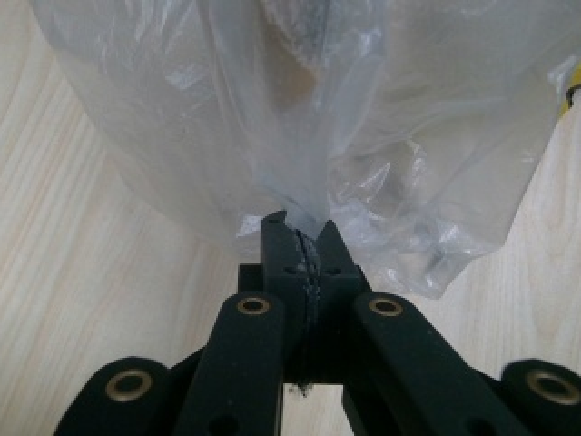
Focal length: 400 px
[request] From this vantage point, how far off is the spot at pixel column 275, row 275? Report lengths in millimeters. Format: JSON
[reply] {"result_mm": 82}
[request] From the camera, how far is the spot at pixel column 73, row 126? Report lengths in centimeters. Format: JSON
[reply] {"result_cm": 19.7}
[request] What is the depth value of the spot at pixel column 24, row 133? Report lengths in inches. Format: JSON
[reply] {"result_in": 7.7}
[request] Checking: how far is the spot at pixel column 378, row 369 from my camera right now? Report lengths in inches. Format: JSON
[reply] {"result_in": 2.5}
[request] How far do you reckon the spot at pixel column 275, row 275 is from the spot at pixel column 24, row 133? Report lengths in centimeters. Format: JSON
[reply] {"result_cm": 18.6}
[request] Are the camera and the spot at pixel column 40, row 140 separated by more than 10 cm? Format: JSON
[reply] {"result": true}
